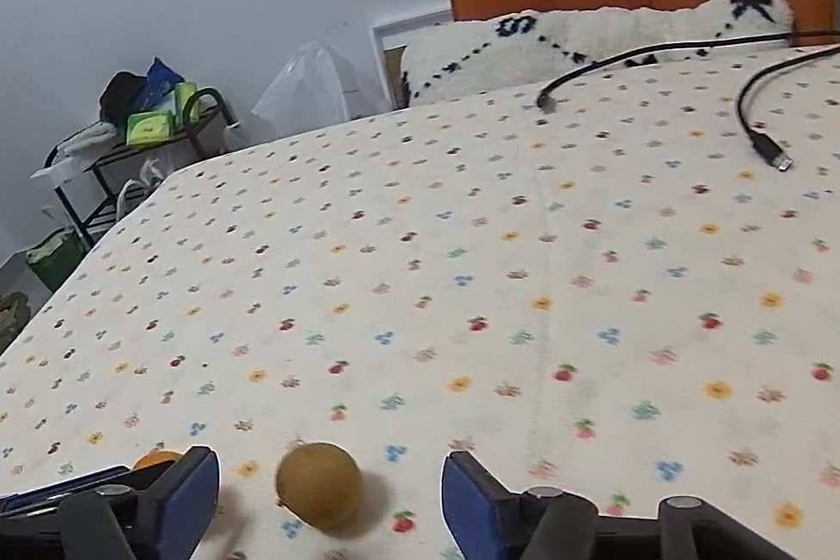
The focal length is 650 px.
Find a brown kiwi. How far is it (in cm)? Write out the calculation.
Position in the image: (318, 485)
Opposite edges: (279, 462), (361, 506)
Size in the image = √((361 − 279)² + (506 − 462)²) = 93 px
True size ≈ 2.8 cm
Distance = focal length × true size ÷ size in the image = 650 × 2.8 ÷ 93 = 19.6 cm
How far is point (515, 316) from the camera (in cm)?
23.4
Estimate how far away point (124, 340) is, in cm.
33.0
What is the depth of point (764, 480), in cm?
14.2
